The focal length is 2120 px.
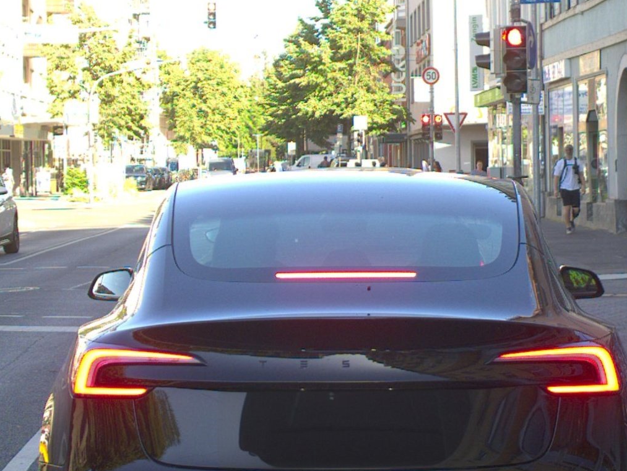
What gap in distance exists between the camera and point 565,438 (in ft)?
18.9

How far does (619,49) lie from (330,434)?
39.7 m

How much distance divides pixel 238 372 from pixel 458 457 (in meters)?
0.62

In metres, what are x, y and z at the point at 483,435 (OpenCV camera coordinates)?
(0.45, 0.53, 5.64)

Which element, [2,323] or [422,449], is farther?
[2,323]

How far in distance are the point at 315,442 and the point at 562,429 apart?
0.66 m

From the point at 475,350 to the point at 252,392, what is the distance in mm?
621

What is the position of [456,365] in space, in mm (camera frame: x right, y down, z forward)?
(383, 345, 5681)

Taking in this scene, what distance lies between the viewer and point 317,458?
5697 mm

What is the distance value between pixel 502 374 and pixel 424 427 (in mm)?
256

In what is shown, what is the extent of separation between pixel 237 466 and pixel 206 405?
18cm

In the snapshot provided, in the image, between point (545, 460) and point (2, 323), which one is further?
point (2, 323)

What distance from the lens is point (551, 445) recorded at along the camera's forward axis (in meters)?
5.78

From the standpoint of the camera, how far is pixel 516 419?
227 inches

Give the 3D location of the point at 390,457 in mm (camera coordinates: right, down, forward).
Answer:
(207, 591, 5724)

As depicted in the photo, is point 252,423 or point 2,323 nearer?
point 252,423

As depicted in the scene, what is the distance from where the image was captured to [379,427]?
574 centimetres

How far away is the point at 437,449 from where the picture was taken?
5.78 m

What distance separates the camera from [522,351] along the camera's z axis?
582 centimetres

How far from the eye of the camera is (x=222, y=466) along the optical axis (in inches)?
226

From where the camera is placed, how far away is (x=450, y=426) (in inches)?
222
